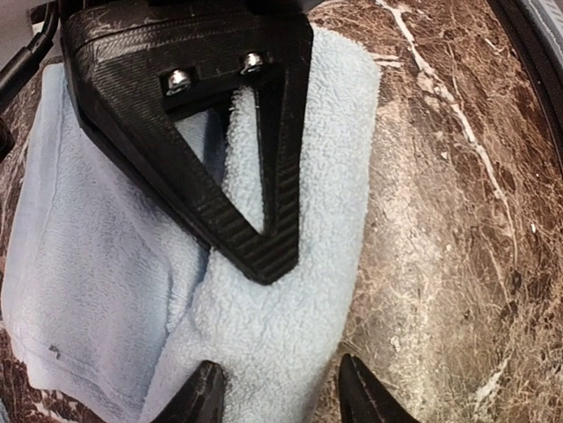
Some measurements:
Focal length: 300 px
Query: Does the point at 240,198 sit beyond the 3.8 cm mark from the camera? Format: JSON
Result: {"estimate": true}
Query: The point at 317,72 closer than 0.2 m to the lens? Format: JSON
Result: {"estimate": true}
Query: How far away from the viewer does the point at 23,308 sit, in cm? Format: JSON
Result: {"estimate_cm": 11.4}
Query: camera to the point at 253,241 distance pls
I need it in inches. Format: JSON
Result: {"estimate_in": 3.3}
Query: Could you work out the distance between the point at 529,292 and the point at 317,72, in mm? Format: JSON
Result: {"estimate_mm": 156}
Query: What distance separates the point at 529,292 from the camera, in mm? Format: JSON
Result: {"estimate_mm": 119}
